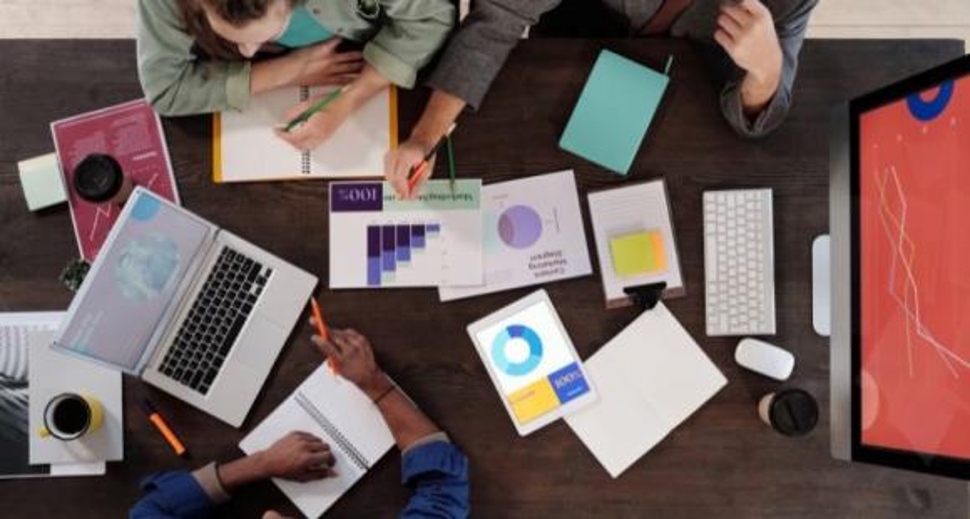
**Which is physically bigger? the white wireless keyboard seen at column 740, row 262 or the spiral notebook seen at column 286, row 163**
spiral notebook

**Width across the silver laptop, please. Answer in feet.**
1

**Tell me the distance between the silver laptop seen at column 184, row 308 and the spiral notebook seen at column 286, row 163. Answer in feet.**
1

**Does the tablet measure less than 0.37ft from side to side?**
no

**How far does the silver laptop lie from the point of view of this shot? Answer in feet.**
7

